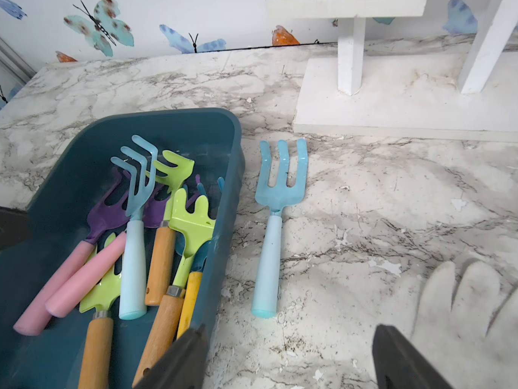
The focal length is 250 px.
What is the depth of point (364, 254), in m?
0.28
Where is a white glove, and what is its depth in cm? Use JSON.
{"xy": [509, 385], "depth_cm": 19.8}
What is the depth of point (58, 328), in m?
0.29
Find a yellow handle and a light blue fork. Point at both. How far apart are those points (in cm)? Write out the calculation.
Yellow handle: pixel (95, 359), depth ≈ 24.1 cm
Light blue fork: pixel (279, 195), depth ≈ 32.2 cm
Offset across the image ≈ 22.7 cm
Depth offset = 32.2 - 24.1 = 8.1 cm
Total distance = sqrt(offset across the image^2 + depth offset^2) = sqrt(22.7^2 + 8.1^2) = 24.1 cm
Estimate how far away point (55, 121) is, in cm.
49.9
